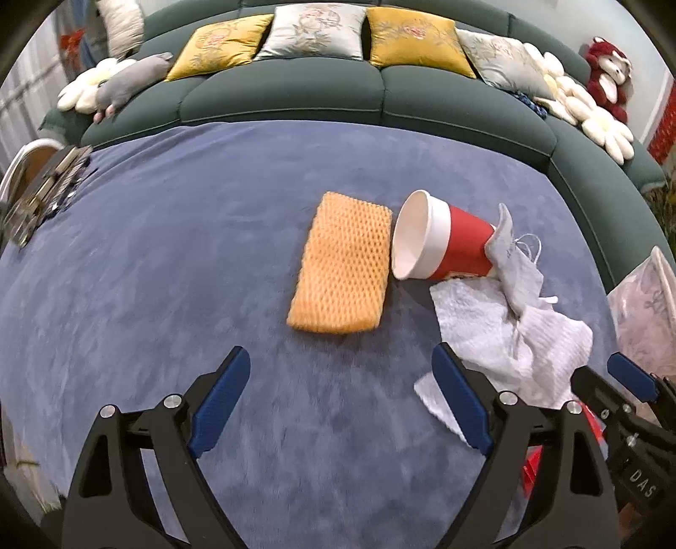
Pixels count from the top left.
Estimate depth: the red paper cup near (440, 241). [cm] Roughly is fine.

about 16 cm

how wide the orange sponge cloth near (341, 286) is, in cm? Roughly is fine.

about 7 cm

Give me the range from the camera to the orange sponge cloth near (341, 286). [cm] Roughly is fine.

about 19 cm

